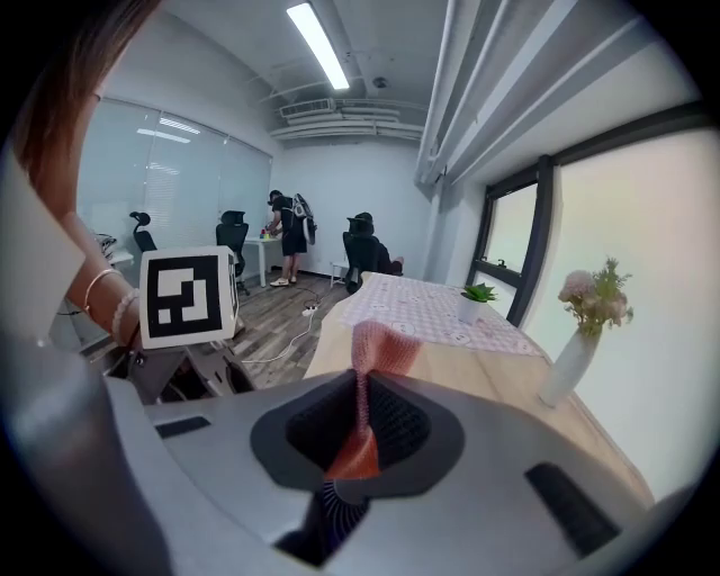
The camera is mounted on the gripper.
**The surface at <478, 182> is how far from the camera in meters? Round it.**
1.5

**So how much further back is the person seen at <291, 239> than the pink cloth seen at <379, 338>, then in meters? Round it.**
2.5

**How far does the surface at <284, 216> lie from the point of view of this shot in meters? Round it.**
2.5

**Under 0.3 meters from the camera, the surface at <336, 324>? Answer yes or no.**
No

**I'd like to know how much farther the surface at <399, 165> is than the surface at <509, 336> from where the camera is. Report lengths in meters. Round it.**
2.0

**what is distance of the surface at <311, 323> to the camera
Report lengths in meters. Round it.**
1.8

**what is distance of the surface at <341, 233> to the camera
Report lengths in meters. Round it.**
3.1

